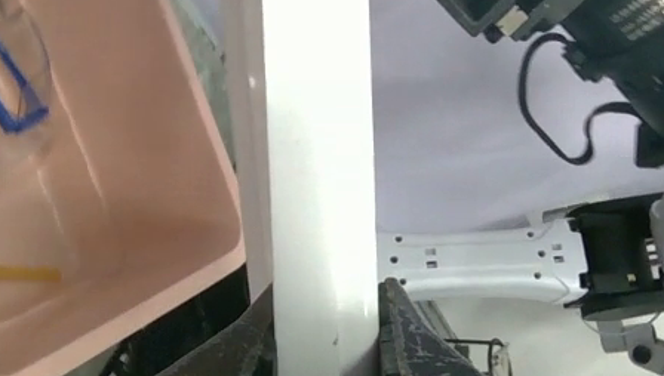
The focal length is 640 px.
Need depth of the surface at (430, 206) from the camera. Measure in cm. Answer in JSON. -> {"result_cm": 82.4}
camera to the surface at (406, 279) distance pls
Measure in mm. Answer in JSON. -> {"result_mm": 486}
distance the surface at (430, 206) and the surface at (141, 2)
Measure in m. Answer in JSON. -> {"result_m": 0.500}
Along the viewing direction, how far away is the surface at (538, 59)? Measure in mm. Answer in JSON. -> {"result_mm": 655}
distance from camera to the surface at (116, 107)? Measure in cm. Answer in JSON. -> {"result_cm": 44.9}
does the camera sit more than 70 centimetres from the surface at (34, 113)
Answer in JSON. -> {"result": false}
